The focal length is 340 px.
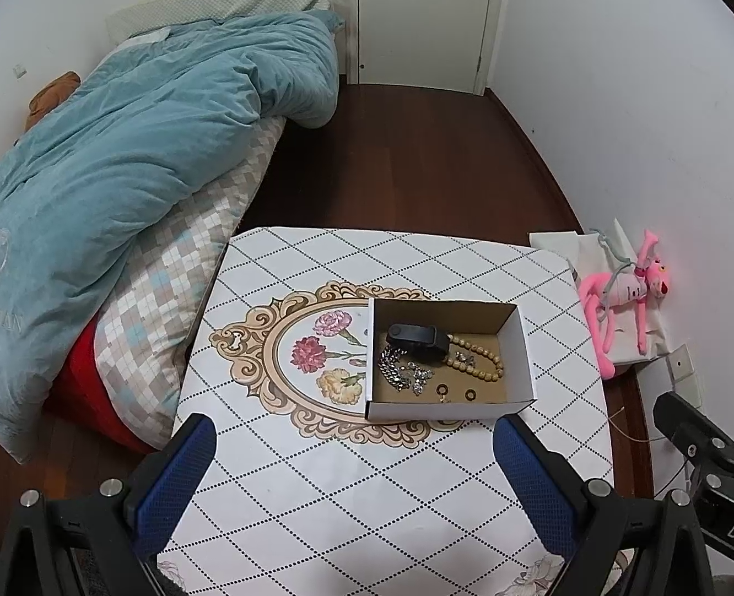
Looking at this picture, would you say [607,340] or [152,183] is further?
[607,340]

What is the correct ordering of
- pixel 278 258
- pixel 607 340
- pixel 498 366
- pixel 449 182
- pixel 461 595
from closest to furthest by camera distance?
pixel 461 595 → pixel 498 366 → pixel 278 258 → pixel 607 340 → pixel 449 182

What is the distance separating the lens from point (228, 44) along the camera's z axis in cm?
87.7

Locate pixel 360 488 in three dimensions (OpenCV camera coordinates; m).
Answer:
(-0.006, 0.203, 0.321)

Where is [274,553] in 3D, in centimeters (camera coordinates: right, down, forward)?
(-9.6, 27.0, 27.2)

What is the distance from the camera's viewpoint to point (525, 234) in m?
1.190

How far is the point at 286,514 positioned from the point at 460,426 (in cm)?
22.1

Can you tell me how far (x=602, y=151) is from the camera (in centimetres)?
90.5

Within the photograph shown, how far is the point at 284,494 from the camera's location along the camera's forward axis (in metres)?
0.312

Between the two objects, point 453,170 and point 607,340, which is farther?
point 453,170

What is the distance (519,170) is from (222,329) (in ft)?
5.024

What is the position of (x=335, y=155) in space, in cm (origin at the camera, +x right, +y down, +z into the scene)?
(-13.6, -63.8, 141.1)

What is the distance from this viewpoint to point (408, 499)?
315 mm

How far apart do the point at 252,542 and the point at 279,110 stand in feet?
2.973

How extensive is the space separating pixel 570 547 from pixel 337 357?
0.366 m

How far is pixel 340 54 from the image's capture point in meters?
1.767

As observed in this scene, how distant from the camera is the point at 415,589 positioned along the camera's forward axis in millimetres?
255

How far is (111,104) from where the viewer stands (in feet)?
2.191

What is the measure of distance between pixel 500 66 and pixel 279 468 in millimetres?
2323

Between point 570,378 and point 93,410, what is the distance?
0.704m

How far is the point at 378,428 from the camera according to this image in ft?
1.181

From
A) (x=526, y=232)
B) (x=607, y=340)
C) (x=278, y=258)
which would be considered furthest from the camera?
(x=526, y=232)
